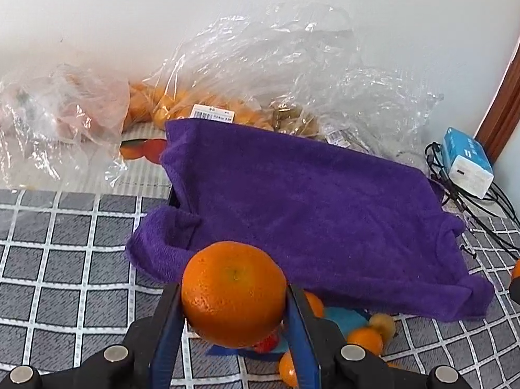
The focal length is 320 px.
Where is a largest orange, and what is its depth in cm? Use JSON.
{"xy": [233, 285], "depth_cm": 10.5}
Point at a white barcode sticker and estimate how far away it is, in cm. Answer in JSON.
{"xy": [201, 110], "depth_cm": 40.7}
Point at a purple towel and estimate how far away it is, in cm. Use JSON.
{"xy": [356, 228], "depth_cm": 34.3}
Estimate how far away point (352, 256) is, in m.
0.31
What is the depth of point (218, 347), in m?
0.23
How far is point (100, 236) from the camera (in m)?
0.28
